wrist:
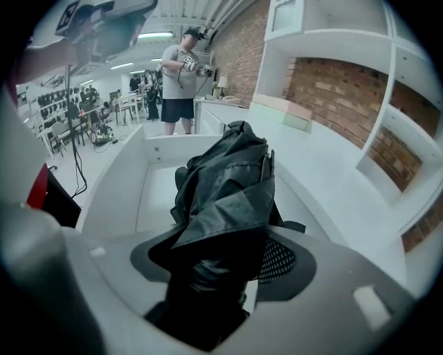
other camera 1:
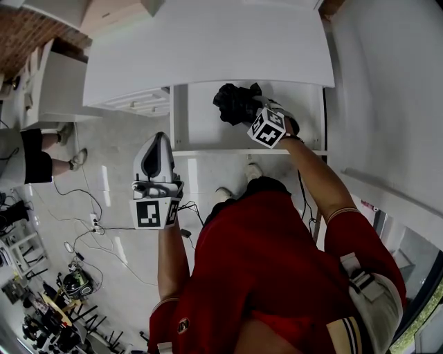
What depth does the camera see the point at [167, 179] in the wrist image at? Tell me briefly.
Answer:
Maybe 25.6 centimeters.
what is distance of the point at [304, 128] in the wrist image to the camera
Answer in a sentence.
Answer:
It's about 53.0 centimeters away.
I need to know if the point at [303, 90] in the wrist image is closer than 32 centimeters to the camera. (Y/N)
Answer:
N
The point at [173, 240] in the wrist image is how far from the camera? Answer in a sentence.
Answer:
The camera is 7.1 centimeters from the point at [173, 240] in the wrist image.
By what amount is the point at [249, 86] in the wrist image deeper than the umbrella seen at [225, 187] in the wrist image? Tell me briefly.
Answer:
Around 98.0 centimeters, I think.
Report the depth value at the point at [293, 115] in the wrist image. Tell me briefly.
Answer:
Depth: 44.7 centimeters.
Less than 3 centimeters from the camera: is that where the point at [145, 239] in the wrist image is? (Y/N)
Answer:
N
